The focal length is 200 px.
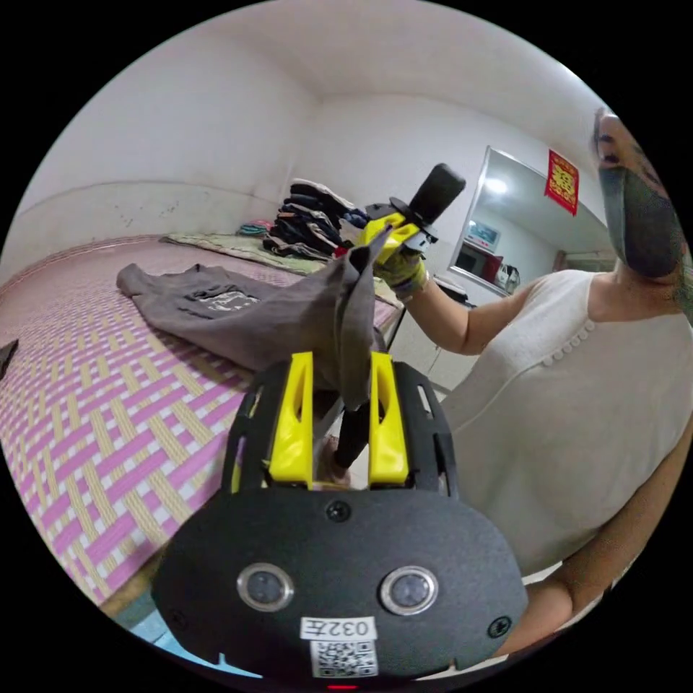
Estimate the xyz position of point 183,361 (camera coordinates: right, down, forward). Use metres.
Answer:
(-0.232, 0.009, 0.231)

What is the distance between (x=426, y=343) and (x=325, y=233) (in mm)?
1426

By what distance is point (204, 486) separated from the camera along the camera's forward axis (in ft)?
0.409

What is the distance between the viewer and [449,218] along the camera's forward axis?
182.9 cm

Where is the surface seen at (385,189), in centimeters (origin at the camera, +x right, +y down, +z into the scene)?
(42.8, -196.0, 192.1)

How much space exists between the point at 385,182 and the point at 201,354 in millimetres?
2690

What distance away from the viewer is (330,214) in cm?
122.3

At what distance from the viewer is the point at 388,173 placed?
71.40 inches

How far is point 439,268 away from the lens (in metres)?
2.097

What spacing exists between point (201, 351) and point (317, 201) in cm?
128.9

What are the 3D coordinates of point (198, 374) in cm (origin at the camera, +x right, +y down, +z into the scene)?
(-19.5, 2.5, 22.3)

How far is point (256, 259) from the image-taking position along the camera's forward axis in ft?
3.705

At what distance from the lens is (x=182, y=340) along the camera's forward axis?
26.3 cm

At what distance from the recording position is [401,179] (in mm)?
1798

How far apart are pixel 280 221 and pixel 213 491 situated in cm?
149.0

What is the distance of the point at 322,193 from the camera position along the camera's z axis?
1058mm
